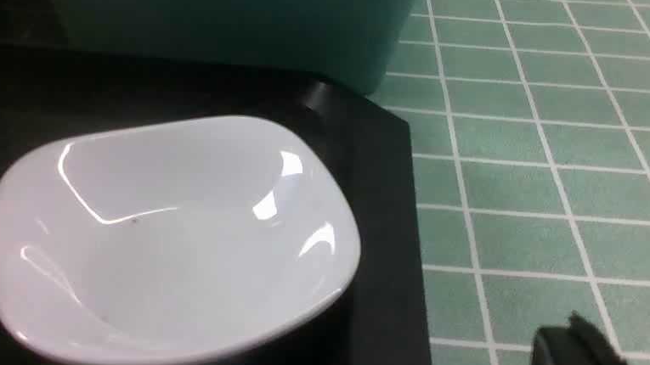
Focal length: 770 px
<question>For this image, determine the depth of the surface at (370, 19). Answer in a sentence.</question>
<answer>Measured from the camera, the surface at (370, 19) is 386 mm away.</answer>
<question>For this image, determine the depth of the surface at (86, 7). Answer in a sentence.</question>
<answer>Measured from the camera, the surface at (86, 7) is 389 mm away.</answer>
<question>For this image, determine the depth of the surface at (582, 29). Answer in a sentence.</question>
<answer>Measured from the camera, the surface at (582, 29) is 509 mm away.</answer>
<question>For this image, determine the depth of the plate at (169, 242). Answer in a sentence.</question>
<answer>Measured from the camera, the plate at (169, 242) is 316 mm away.</answer>
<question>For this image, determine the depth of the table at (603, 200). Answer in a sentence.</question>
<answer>Measured from the camera, the table at (603, 200) is 368 mm away.</answer>
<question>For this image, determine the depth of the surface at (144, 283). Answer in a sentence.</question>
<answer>Measured from the camera, the surface at (144, 283) is 300 mm away.</answer>
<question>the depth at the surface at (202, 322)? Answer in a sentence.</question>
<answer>The camera is separated from the surface at (202, 322) by 286 mm.</answer>
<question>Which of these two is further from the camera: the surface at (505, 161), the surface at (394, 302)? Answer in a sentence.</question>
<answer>Of the surface at (505, 161) and the surface at (394, 302), the one farther from the camera is the surface at (505, 161).</answer>
